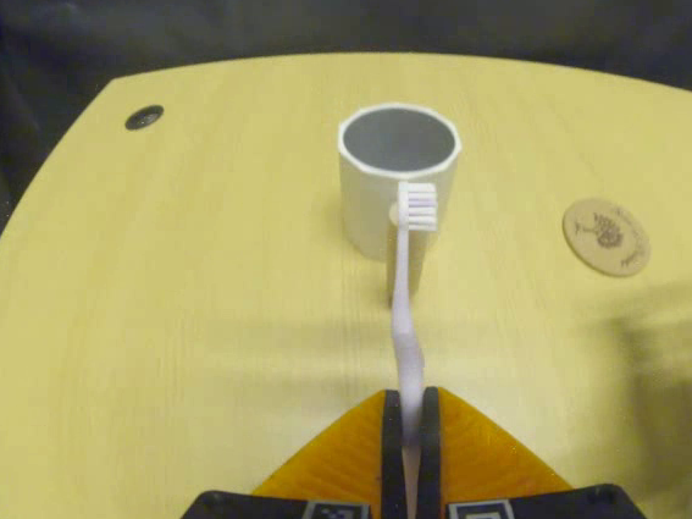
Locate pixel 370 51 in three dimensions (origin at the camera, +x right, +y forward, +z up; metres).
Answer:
(0.028, 0.522, 0.361)

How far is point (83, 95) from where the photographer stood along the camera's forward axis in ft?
1.901

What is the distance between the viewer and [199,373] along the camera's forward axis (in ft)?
0.897

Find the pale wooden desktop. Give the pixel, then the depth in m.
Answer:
(169,332), 0.296 m

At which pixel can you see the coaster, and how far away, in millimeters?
(605, 237), 314 millimeters

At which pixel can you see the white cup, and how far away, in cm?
(387, 178), 23.4 cm

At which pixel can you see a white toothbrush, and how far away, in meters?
[409,362], 0.138 meters

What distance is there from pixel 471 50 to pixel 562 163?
28.8 cm

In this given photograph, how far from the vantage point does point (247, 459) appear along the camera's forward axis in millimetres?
235

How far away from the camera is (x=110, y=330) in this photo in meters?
0.298

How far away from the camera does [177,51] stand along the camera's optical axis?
51.9cm

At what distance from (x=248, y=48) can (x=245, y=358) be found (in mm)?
520

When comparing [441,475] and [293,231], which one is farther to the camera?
[293,231]

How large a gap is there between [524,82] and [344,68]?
263 mm

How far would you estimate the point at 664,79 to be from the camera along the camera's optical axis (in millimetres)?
475

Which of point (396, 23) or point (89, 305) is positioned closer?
point (89, 305)

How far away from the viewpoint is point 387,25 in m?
0.477

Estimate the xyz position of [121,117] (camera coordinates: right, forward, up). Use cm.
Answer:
(-34.2, 47.5, 22.4)

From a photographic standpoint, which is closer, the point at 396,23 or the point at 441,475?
the point at 441,475

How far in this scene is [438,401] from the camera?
12.8cm

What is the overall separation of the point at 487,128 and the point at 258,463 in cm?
44.0
